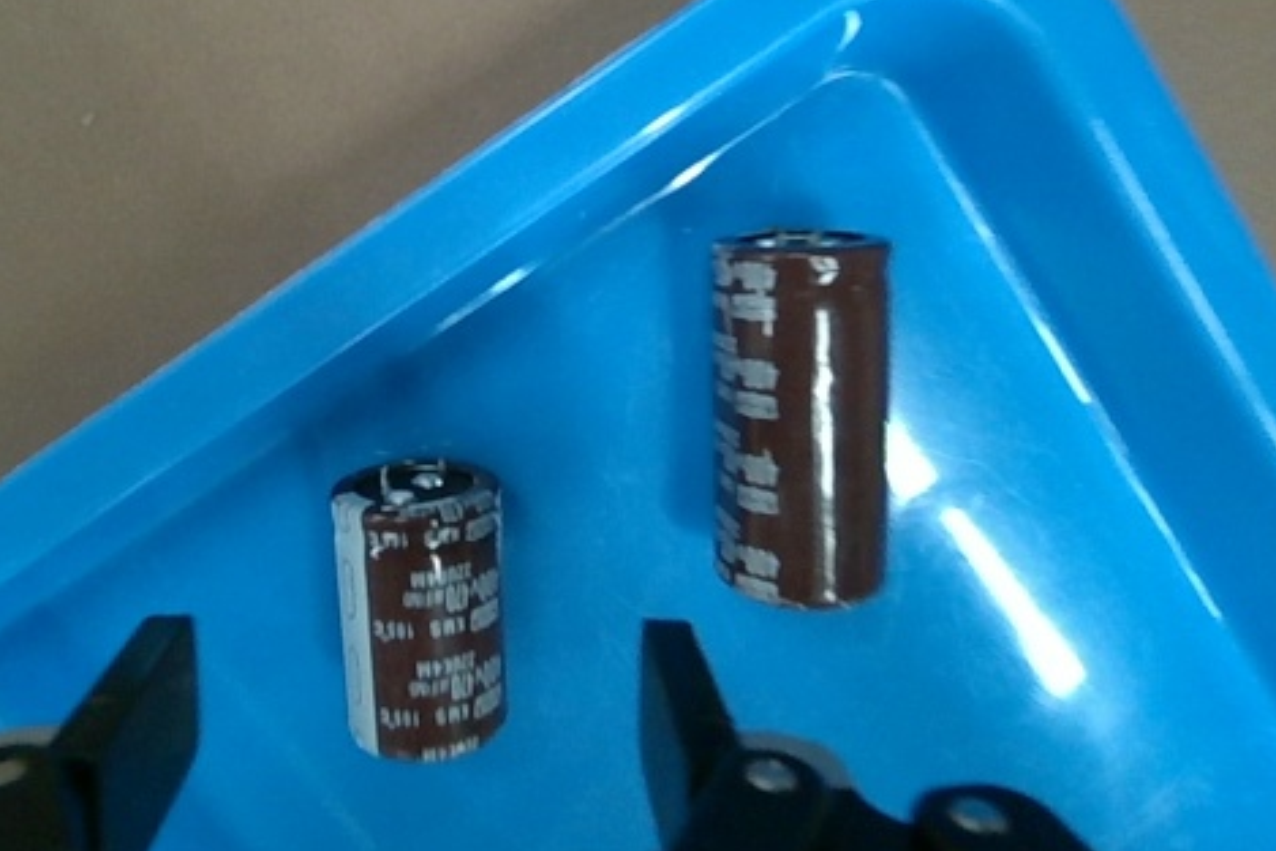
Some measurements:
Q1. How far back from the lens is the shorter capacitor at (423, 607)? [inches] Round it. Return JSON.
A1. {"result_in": 7}

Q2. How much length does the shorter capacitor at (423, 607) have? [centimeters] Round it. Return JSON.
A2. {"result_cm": 5}

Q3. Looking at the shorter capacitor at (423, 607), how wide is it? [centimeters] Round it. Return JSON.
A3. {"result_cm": 3}

